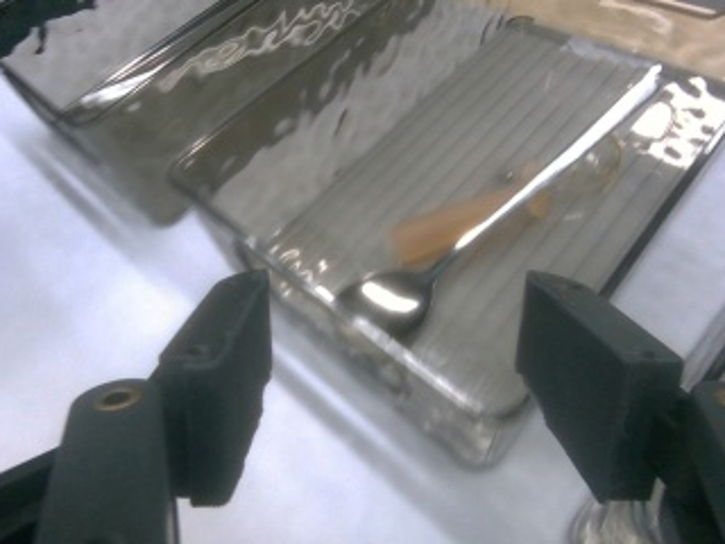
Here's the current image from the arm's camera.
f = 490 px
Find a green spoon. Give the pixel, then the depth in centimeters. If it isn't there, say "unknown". unknown
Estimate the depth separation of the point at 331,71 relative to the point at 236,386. 15.2 cm
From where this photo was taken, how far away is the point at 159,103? 22.8 cm
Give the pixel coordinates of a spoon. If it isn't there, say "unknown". 461,243
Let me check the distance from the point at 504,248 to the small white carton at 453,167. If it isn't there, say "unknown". unknown
